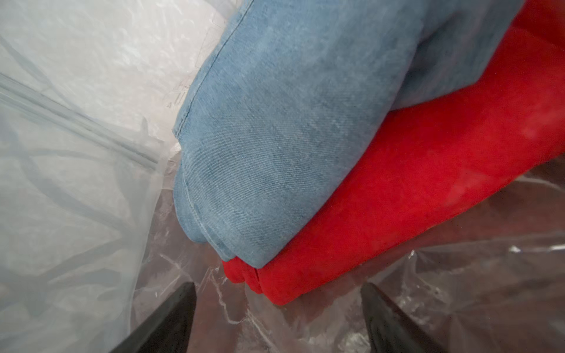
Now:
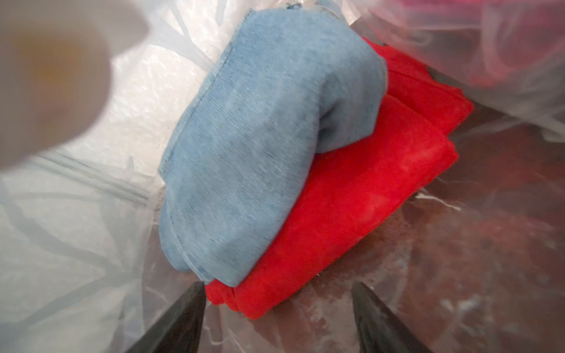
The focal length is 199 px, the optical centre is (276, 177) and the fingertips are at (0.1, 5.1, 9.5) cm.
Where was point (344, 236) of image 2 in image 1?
[413, 222]
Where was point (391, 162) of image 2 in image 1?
[504, 124]
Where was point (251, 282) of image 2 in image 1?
[280, 265]
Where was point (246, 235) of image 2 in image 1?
[279, 210]
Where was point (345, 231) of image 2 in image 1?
[416, 215]
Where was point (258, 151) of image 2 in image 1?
[307, 100]
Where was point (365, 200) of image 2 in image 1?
[453, 176]
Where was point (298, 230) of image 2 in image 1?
[347, 209]
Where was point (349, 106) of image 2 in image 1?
[467, 28]
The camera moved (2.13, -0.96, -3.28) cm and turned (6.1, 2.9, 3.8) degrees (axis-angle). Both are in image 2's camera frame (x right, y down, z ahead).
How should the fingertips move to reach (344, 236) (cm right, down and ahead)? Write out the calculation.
Same point in image 1: (413, 222)
Lens distortion: small
Corrected for the turn = (413, 222) rotated by (-6.1, -2.9, -3.8) degrees = (405, 234)
Shift in x = 405 − 344 = 61 px
Pixels from centre = 405 − 276 = 129 px
Depth = (focal length × move right − pixels from centre × move ahead) ÷ shift = (199 × 2.13 − 129 × (-3.28)) ÷ 61 = (423.87 − (-423.12)) ÷ 61 = 846.99 ÷ 61 = 13.9 cm
Right of the camera ≈ 4.8 cm
Down from the camera ≈ 3.9 cm
From the fingertips = (right, down, depth) − fingertips = (4.8, 3.9, 13.9) − (0.1, 5.1, 9.5) = (4.7, -1.2, 4.4) cm
Between the fingers? no
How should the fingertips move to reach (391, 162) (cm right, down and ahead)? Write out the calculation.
Same point in image 1: (504, 124)
Lens distortion: small
Corrected for the turn = (504, 124) rotated by (-6.1, -2.9, -3.8) degrees = (474, 135)
Shift in x = 474 − 391 = 83 px
Pixels from centre = 474 − 276 = 198 px
Depth = (focal length × move right − pixels from centre × move ahead) ÷ shift = (199 × 2.13 − 198 × (-3.28)) ÷ 83 = (423.87 − (-649.44)) ÷ 83 = 1073.31 ÷ 83 = 12.9 cm
Right of the camera = (x − centre x) × depth ÷ focal length = (391 − 276) × 12.9 ÷ 199 = 7.5 cm
Down from the camera = (y − centre y) × depth ÷ focal length = (162 − 177) × 12.9 ÷ 199 = -1.0 cm
From the fingertips = (right, down, depth) − fingertips = (7.5, -1.0, 12.9) − (0.1, 5.1, 9.5) = (7.4, -6.1, 3.4) cm
Between the fingers? no
